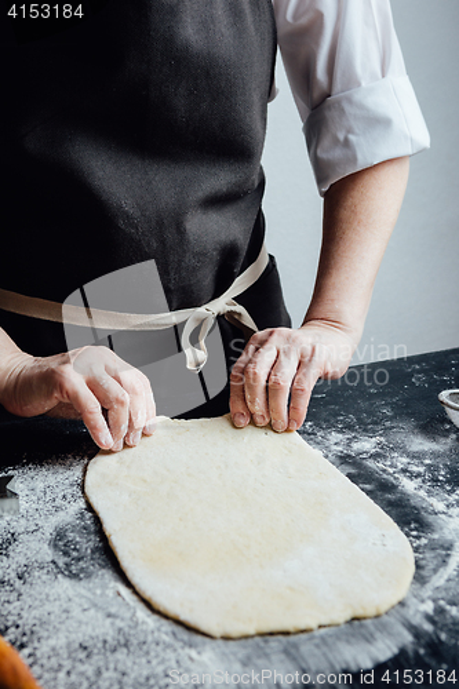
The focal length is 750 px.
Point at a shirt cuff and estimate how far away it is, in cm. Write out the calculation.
Location: (364, 128)
Edges: (309, 156), (418, 104)
Apparent size = √((418 - 309)² + (156 - 104)²) = 121 px
Actual size ≈ 14.1 cm
Distance = focal length × actual size / apparent size = 750 × 14.1 / 121 = 87.4 cm
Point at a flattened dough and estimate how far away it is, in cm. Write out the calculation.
Location: (246, 529)
Edges: (86, 480), (411, 579)
Apparent size = √((411 - 86)² + (579 - 480)²) = 340 px
Actual size ≈ 29.3 cm
Distance = focal length × actual size / apparent size = 750 × 29.3 / 340 = 64.6 cm
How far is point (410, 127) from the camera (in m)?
0.871
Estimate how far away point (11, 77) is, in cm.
72.5
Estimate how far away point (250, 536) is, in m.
0.636
